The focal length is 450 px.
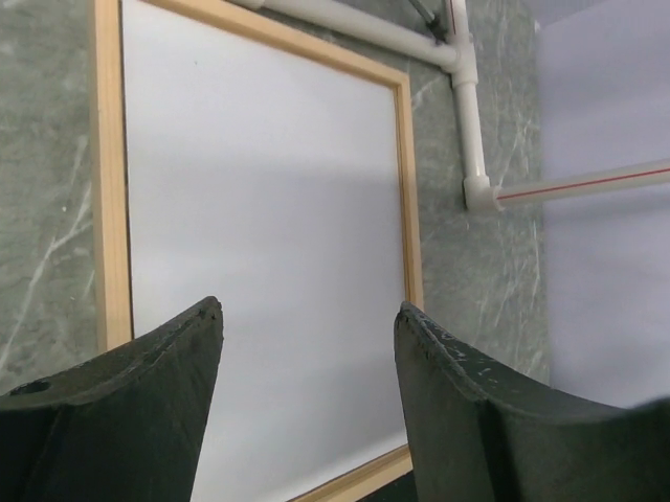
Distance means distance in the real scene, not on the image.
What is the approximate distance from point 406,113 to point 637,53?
20.22 inches

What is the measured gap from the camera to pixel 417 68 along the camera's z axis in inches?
22.35

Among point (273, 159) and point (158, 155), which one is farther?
point (273, 159)

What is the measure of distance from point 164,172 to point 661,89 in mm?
796

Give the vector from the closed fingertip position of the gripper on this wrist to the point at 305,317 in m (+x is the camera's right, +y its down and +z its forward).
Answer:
(-0.019, 0.043, 0.268)

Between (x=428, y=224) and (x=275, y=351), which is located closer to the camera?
(x=275, y=351)

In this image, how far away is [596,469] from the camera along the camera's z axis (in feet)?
0.146

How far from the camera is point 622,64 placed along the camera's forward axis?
2.557 ft

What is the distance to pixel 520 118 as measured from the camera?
30.44 inches

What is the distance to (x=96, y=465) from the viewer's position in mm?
67

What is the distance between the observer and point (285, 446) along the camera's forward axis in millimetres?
393

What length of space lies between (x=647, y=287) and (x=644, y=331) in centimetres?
7.1

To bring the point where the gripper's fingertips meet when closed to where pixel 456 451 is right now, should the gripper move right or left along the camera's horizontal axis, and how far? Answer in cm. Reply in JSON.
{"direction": "right", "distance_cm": 3.0}

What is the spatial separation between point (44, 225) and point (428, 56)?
0.464 m

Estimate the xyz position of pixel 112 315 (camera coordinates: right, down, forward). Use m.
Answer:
(-0.143, 0.041, 0.285)

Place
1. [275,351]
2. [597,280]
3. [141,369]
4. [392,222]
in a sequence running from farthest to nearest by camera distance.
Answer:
[597,280]
[392,222]
[275,351]
[141,369]

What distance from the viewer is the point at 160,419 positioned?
92mm

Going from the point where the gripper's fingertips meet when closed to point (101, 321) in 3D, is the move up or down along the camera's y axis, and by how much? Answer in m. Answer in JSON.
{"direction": "down", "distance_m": 0.028}

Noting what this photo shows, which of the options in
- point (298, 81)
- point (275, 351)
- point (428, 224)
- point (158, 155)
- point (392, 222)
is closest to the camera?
point (158, 155)

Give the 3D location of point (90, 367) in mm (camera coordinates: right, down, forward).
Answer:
(-47, 23, 86)

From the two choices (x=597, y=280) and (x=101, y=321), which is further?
(x=597, y=280)

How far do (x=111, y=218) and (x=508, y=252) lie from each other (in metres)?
0.590

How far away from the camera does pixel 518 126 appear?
2.517 feet

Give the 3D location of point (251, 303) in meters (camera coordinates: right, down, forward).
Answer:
(-0.070, 0.044, 0.379)

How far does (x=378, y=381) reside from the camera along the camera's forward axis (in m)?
0.481

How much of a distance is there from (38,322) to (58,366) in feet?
0.100

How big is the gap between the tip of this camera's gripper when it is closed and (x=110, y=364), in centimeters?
7.1
